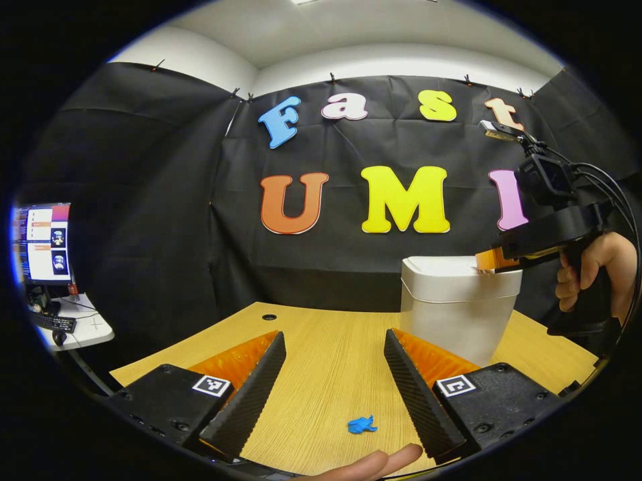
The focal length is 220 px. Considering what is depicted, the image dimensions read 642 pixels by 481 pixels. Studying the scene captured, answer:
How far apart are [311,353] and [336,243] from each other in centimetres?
49.5

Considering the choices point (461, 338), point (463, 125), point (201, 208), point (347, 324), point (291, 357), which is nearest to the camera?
point (461, 338)

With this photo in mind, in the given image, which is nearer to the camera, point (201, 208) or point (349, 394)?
point (349, 394)

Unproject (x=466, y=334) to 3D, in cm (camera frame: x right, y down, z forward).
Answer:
(20.4, 15.3, 22.5)

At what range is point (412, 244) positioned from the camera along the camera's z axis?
2.509 ft

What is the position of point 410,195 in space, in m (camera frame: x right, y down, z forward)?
(0.356, -0.208, 0.784)

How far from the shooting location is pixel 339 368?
1.193 ft

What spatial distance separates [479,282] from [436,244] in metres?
0.59

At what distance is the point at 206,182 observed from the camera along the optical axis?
3.282 ft

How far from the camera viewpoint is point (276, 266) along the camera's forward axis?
84.3 centimetres

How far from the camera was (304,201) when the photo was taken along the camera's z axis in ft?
3.04

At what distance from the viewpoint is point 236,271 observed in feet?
3.06

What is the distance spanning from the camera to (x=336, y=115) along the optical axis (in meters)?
0.92

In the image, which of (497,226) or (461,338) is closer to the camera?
(461,338)

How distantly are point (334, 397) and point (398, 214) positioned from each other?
2.374 feet

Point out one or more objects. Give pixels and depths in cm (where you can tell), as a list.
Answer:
- wooden table (329, 334): 52.4 cm
- monitor (42, 242)
- small blue crumpled scrap (362, 424)
- white desktop bin (455, 319): 22.9 cm

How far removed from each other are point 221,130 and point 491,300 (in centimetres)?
143.9

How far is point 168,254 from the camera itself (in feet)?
2.72
